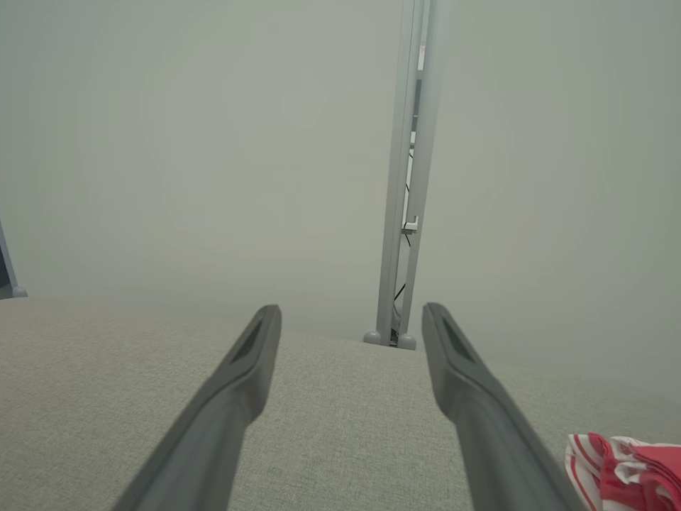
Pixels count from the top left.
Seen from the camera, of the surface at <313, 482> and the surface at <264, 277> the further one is the surface at <264, 277>.
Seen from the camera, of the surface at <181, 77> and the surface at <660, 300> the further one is the surface at <181, 77>.
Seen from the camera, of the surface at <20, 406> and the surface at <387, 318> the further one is the surface at <387, 318>.
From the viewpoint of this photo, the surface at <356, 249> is 28.5 inches away.
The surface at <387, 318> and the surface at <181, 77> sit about 25.2 inches from each other.
